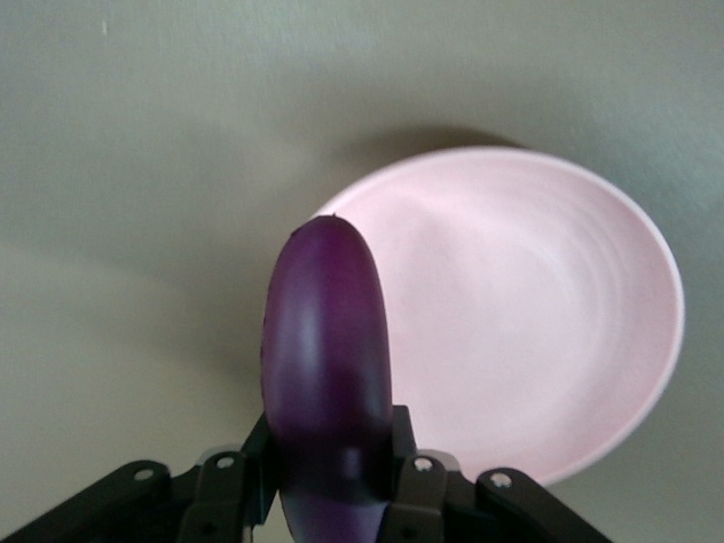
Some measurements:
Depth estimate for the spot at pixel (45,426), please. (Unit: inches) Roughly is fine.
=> Estimated at 11 inches.
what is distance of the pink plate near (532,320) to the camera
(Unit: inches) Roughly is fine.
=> Its depth is about 9 inches.
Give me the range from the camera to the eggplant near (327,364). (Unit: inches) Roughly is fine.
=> I'd say 4 inches.
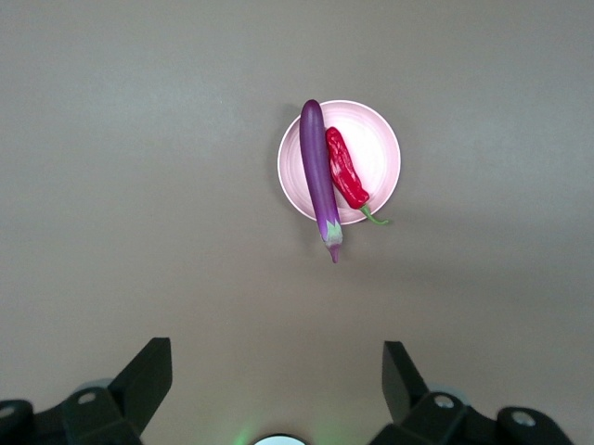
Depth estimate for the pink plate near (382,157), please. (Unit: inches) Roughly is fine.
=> Estimated at 23 inches.
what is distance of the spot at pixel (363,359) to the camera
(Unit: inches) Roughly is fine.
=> Its depth is about 27 inches.
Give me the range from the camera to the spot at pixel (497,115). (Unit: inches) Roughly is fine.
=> I'd say 23 inches.
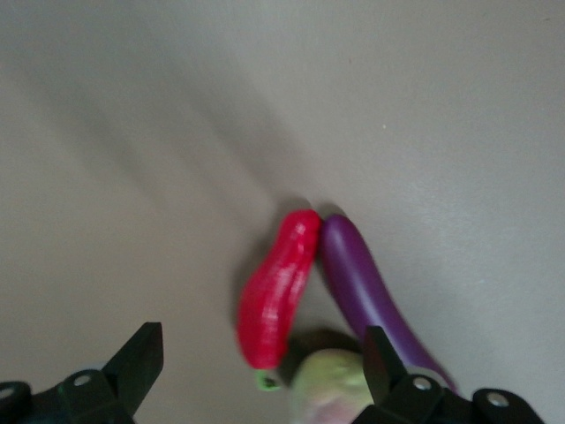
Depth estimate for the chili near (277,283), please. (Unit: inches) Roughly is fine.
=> Estimated at 10 inches.
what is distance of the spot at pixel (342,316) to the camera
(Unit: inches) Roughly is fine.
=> Its depth is about 11 inches.
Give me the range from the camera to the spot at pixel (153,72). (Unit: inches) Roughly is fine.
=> I'd say 9 inches.
